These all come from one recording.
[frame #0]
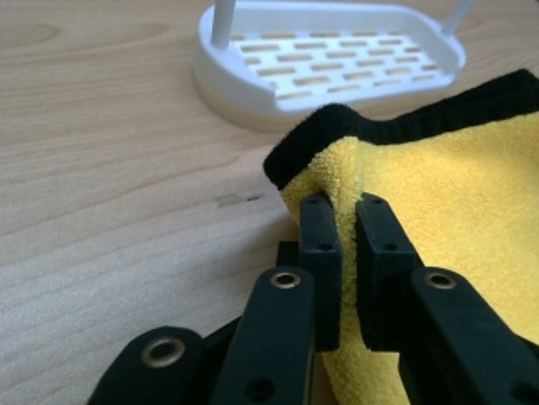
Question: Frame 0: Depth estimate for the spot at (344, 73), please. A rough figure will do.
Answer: Roughly 0.20 metres.

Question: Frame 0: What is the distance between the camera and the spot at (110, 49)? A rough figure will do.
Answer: Roughly 0.18 metres.

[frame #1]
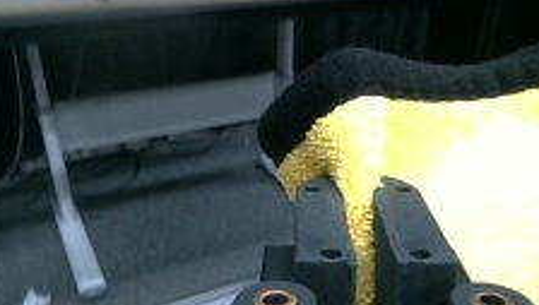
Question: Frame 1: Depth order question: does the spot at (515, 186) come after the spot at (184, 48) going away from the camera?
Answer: No.

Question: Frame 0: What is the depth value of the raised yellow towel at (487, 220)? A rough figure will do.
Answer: Roughly 0.13 metres.

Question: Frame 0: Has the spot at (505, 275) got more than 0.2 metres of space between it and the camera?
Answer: No.

